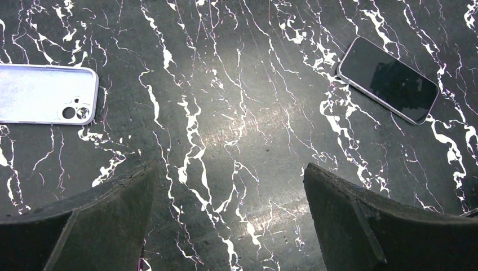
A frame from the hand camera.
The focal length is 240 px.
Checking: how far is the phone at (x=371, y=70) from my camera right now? 0.35 m.
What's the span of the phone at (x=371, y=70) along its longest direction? 0.15 m.
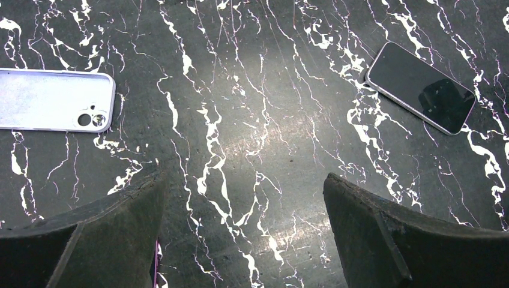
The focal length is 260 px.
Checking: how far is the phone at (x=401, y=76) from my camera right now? 0.35 m.
